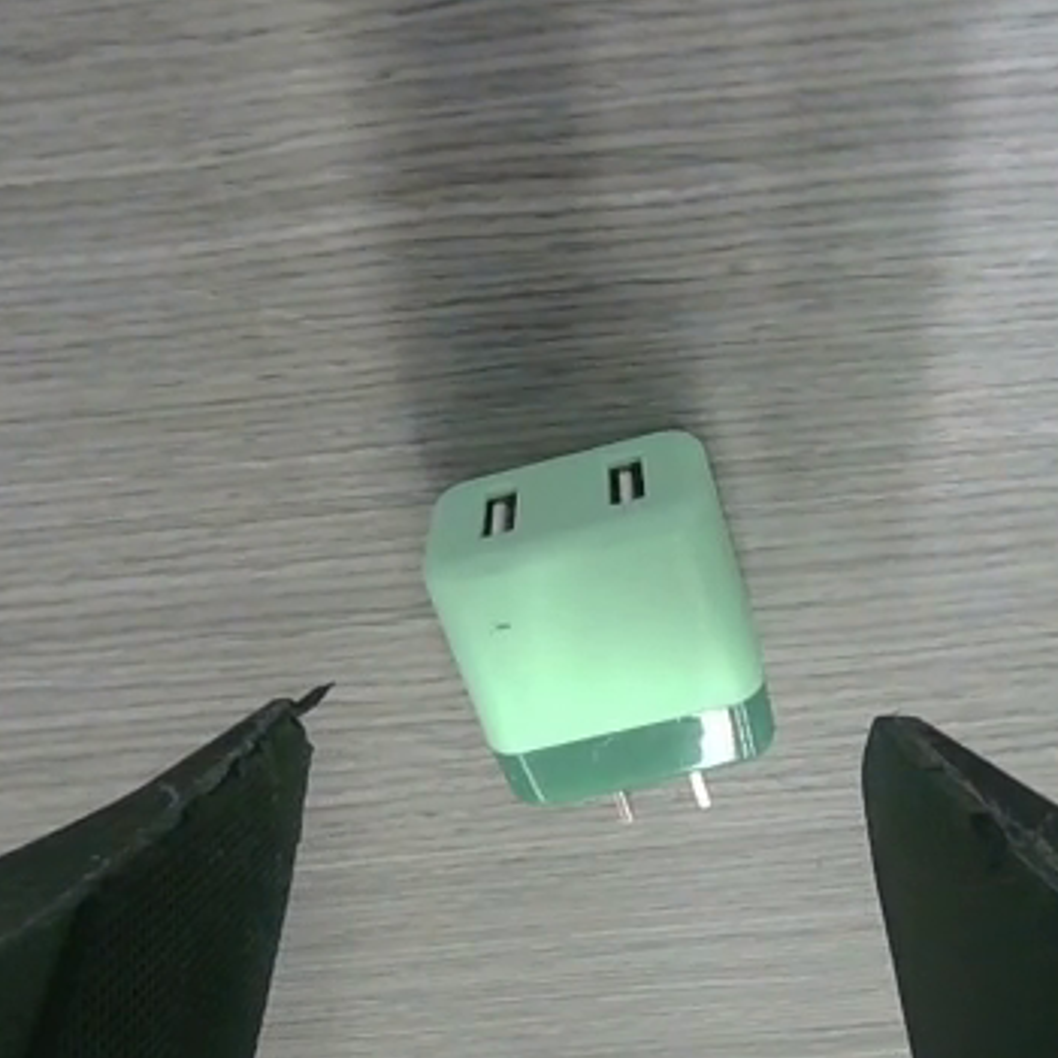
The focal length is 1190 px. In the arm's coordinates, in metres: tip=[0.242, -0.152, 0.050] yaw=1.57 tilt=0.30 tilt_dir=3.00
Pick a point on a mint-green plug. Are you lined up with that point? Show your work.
Mint-green plug: pixel (597, 618)
Where the gripper would land: (591, 658)
Error right in the picture ≈ 0.000 m
Error up in the picture ≈ 0.006 m
Picture right, in the arm's axes = (cos(yaw), sin(yaw)) = (cos(1.57), sin(1.57)) = (0.001, 1.000)
Picture up, in the arm's axes = (-sin(yaw), cos(yaw)) = (-1.000, 0.001)
Move = error right × picture right + error up × picture up = 0.000 × (0.001, 1.000) + 0.006 × (-1.000, 0.001) = (-0.006, 0.000) m
Target = tip + move = (0.242, -0.152) + (-0.006, 0.000) = (0.236, -0.152) m
Length of the move = √((-0.006)² + 0.000²) = 0.006 m
Lined up (within 0.02 m)? 0.006 < 0.02, so yes
